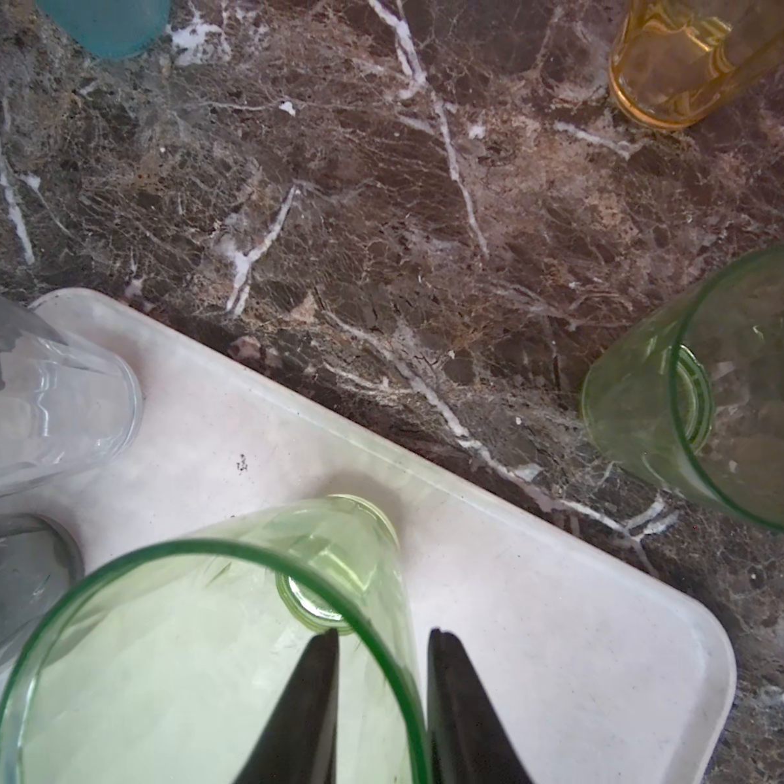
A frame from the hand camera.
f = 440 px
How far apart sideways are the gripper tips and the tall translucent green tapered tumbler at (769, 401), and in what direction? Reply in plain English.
Roughly 16.4 centimeters to the right for the tall translucent green tapered tumbler at (769, 401).
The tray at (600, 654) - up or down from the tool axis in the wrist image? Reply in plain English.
Needs to go down.
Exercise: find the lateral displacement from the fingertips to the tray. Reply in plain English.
For the tray: 10.7 centimeters to the right.
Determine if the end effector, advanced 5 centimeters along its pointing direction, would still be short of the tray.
Yes
